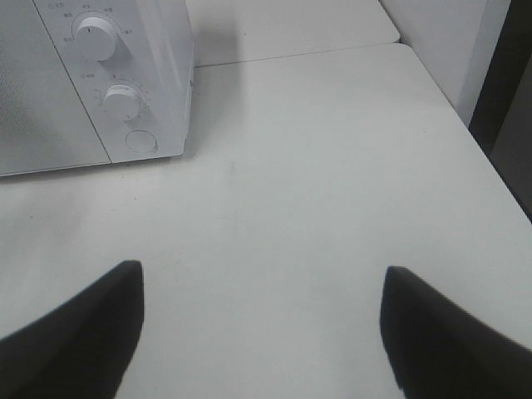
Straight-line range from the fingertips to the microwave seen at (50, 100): 42.2cm.
